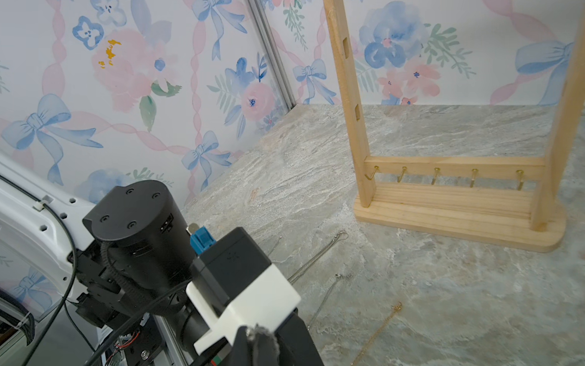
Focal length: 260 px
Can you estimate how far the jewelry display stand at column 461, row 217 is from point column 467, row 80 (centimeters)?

34.4 centimeters

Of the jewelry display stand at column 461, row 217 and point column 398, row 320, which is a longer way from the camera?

The jewelry display stand at column 461, row 217

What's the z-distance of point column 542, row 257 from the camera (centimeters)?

35.5 centimeters

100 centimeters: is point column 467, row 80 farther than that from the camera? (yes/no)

No

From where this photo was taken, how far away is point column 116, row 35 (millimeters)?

589 millimeters

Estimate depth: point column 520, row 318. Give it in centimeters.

31.5 centimeters

